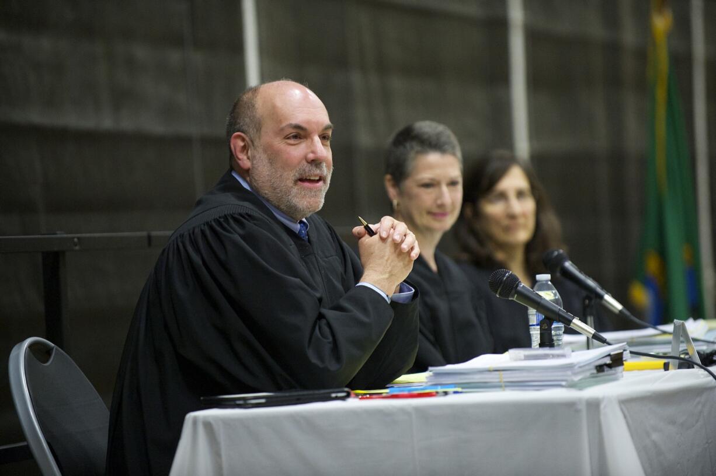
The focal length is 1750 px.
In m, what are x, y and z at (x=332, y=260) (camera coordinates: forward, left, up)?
(5.03, 0.07, -0.06)

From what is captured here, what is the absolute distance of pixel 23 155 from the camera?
20.5 feet

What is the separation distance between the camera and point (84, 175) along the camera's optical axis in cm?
670

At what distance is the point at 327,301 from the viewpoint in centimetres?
473

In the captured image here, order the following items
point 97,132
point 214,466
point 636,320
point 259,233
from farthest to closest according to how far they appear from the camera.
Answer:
point 97,132
point 636,320
point 259,233
point 214,466

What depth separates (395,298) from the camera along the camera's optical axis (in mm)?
4621

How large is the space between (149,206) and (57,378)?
2721 mm

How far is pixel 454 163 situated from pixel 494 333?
784mm

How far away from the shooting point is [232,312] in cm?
417

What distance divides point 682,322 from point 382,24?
539cm

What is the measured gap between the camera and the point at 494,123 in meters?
11.1

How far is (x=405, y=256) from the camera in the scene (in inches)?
178

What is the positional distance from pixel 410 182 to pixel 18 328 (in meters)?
1.64

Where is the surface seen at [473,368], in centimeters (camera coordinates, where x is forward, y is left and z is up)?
(366, -24, -27)

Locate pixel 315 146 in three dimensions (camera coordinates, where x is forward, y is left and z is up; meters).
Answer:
(4.86, 0.12, 0.26)

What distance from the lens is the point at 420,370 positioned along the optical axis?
6129mm

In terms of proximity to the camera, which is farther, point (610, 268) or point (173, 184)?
point (610, 268)

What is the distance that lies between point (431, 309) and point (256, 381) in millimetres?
2504

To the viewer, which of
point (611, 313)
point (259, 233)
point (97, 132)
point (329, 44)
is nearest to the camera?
point (259, 233)

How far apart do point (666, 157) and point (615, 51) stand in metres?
0.83

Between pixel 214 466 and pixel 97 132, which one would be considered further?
pixel 97 132

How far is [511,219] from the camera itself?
773 cm

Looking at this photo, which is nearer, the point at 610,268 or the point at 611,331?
the point at 611,331
